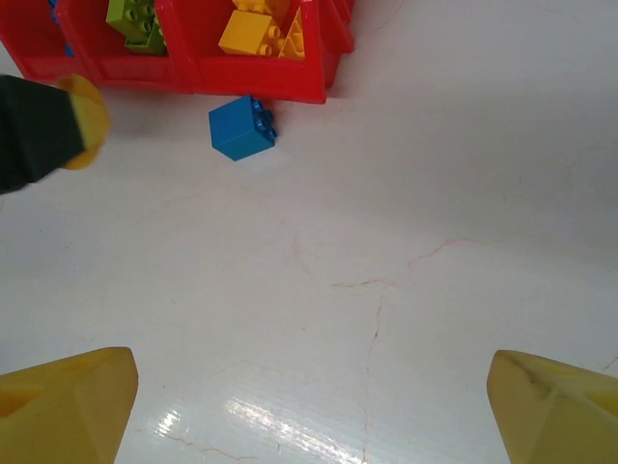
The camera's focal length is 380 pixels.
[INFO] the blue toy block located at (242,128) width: 5.0cm
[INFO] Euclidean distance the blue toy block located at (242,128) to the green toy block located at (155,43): 15.1cm
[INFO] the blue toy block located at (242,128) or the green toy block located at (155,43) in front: The blue toy block
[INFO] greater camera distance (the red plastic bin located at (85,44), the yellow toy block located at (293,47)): The red plastic bin
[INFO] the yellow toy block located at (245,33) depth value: 29.2cm
